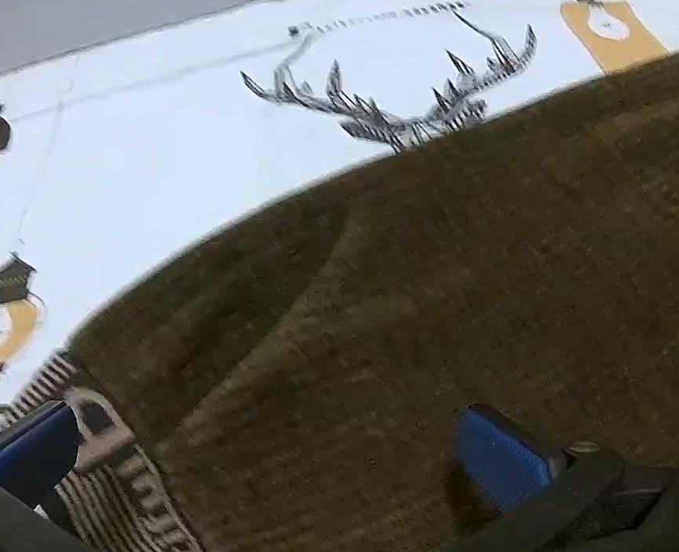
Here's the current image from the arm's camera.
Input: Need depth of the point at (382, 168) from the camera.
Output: Depth: 24.6 centimetres.
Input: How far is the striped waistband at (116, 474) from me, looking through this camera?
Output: 17.8 centimetres.
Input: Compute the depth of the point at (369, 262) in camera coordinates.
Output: About 22.0 centimetres.
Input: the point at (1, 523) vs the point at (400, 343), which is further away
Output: It's the point at (400, 343).
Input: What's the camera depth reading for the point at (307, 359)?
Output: About 20.0 centimetres from the camera.
